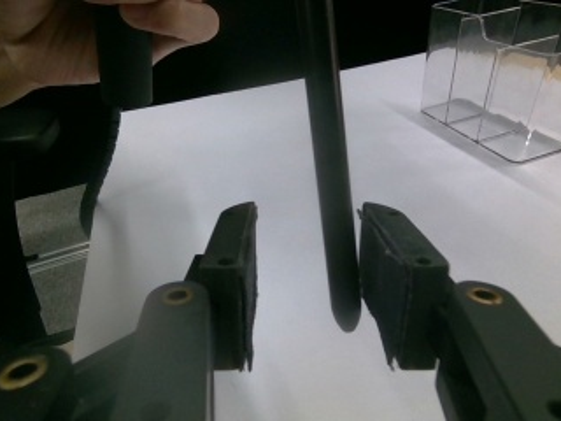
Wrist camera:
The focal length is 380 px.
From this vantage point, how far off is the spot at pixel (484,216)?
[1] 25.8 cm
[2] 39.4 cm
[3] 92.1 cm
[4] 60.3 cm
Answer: [1]
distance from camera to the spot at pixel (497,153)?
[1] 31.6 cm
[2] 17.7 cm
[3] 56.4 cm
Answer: [1]
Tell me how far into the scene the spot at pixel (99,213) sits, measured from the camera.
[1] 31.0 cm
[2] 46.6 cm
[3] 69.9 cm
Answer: [1]
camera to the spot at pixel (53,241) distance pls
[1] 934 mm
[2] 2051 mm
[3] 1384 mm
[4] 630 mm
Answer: [3]
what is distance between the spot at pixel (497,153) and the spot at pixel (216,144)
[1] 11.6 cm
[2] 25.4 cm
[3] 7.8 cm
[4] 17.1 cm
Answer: [2]
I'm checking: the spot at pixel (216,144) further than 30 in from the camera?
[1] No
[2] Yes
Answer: [1]
